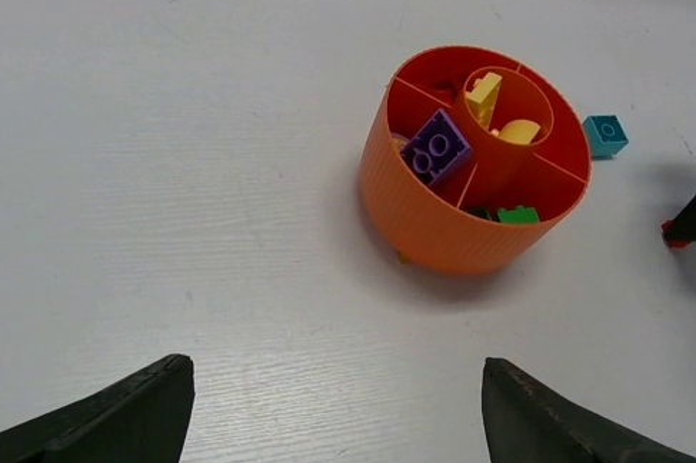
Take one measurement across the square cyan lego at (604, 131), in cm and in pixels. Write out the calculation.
Physical span ≈ 3.8 cm
Endpoints: (600, 116), (612, 154)
Span in pixels = √((612 - 600)² + (154 - 116)²) = 40 px
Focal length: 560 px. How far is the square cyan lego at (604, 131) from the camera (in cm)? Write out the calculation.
Distance from the camera = focal length × physical span / span in pixels = 560 × 3.8 / 40 = 53.2 cm
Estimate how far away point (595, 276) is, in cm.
46.9
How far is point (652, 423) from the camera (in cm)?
42.7
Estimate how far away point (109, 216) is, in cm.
38.3
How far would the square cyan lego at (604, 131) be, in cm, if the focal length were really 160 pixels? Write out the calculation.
Distance from the camera = focal length × physical span / span in pixels = 160 × 3.8 / 40 = 15.2 cm
